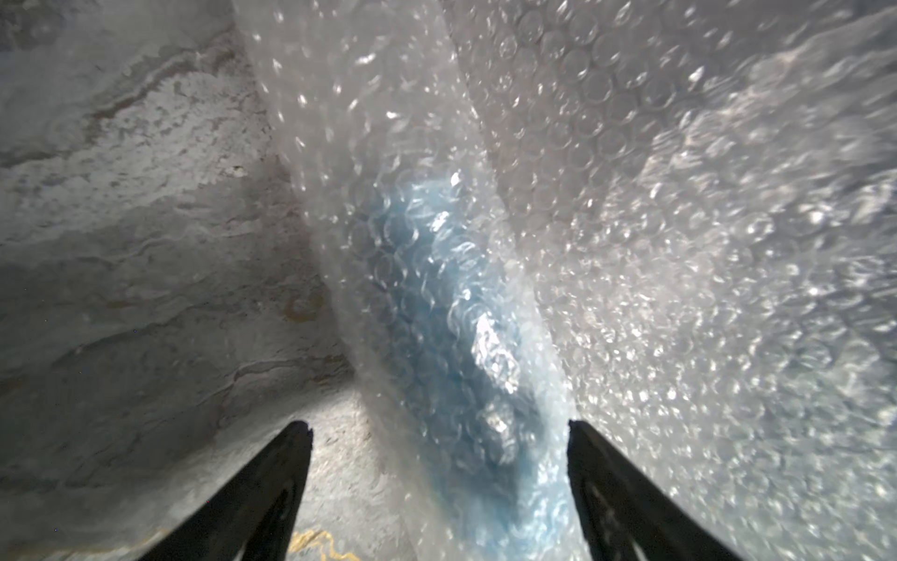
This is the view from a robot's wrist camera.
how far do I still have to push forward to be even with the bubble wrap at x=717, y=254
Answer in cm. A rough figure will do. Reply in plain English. 2 centimeters along the approach axis.
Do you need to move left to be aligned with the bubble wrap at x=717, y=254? no
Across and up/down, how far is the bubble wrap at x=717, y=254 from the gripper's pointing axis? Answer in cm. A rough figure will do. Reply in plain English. Move 8 centimeters to the right and 5 centimeters up.
